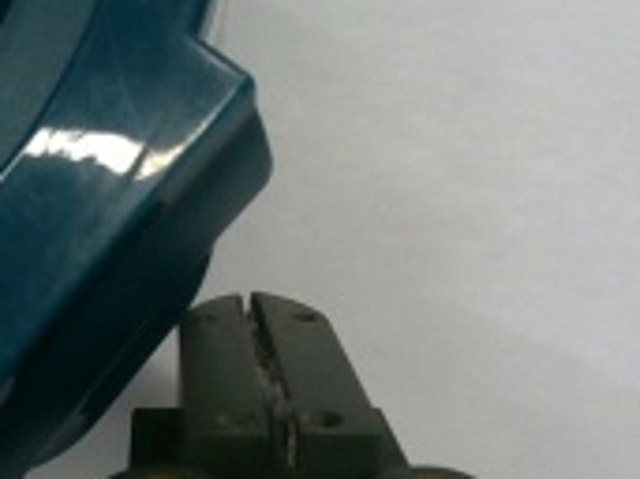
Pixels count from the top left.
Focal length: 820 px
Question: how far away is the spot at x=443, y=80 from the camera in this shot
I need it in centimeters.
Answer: Roughly 15.9 centimeters.

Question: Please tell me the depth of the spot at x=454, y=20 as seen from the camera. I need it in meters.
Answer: That's 0.163 meters.

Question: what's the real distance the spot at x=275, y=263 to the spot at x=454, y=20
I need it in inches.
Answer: My estimate is 2.3 inches.

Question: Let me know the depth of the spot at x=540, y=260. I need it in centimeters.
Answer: The depth is 15.0 centimeters.

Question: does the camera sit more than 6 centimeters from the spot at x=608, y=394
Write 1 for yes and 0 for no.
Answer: 1

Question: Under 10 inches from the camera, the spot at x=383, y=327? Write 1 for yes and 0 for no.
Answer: 1

